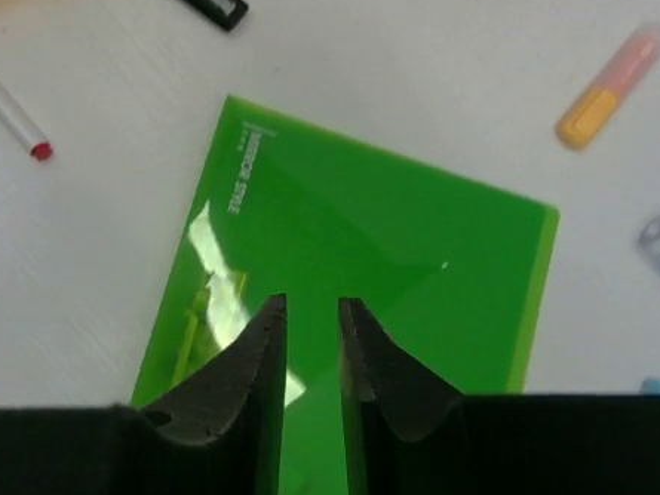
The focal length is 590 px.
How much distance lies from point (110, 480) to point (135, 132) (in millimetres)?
360

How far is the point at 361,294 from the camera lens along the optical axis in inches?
15.17

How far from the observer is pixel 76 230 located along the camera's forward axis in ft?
1.168

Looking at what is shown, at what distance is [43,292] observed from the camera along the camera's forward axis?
35.2 centimetres

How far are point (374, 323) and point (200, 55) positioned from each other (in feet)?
0.998

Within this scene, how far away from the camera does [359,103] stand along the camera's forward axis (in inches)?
15.39

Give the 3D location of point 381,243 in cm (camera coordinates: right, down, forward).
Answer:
(3.4, -0.3, 38.9)

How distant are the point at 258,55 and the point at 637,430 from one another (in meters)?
0.377

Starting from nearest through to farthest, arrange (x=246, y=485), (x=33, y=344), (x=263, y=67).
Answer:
(x=246, y=485)
(x=33, y=344)
(x=263, y=67)

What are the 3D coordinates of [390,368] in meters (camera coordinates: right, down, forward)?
(0.010, 0.020, 0.096)

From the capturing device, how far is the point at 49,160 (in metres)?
0.354

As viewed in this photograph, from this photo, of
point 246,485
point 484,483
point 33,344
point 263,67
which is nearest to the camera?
point 484,483

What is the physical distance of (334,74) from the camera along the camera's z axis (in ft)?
1.274

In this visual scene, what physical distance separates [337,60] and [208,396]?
0.340 meters

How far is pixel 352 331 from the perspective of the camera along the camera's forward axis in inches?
4.64

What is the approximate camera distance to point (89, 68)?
36.0cm

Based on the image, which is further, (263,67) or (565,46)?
(565,46)

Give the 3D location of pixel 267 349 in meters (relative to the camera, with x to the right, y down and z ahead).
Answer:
(-0.011, 0.019, 0.108)

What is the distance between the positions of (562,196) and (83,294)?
12.94 inches

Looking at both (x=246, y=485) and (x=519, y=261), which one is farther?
(x=519, y=261)

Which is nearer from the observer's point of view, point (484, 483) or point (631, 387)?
point (484, 483)

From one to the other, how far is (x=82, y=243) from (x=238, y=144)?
0.115 m

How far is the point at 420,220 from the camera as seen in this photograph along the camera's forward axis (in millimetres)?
395
